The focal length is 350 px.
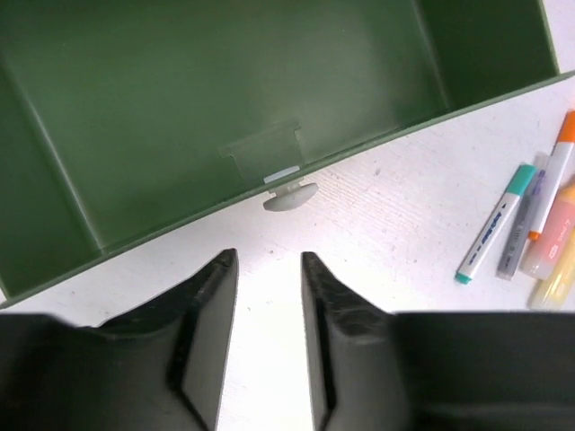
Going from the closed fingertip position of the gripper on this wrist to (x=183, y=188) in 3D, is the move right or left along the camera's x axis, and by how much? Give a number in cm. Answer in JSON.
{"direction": "left", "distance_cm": 7.7}

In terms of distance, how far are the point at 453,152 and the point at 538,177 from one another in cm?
8.5

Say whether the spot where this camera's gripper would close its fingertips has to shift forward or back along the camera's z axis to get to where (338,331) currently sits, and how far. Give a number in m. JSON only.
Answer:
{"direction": "back", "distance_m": 0.086}

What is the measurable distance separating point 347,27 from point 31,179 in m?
0.278

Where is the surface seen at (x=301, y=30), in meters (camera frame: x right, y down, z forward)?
(0.017, -0.158, 0.294)

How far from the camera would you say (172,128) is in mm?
295

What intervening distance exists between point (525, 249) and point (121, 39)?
0.402m

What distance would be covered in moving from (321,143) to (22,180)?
23.0cm

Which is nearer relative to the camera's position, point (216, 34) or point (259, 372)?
point (216, 34)

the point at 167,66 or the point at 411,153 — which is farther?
the point at 411,153

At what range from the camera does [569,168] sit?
0.325m

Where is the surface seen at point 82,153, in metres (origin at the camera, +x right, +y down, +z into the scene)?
(-0.164, -0.054, 0.289)

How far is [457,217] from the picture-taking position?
0.322 m

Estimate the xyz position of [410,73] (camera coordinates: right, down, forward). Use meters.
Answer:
(0.112, -0.126, 0.303)

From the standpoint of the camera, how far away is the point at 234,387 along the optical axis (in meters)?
0.322

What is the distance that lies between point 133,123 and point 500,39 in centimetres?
28.1

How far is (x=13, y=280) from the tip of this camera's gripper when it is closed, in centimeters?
16.7

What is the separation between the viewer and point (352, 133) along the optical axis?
30.7 cm

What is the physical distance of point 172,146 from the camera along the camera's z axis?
29.6 centimetres

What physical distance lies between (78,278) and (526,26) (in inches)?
15.10

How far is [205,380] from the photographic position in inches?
3.79

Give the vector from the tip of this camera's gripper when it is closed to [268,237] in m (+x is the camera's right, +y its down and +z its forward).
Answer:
(-0.006, 0.000, 0.164)

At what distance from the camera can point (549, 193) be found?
31.7 cm

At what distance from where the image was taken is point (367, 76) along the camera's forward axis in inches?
11.89
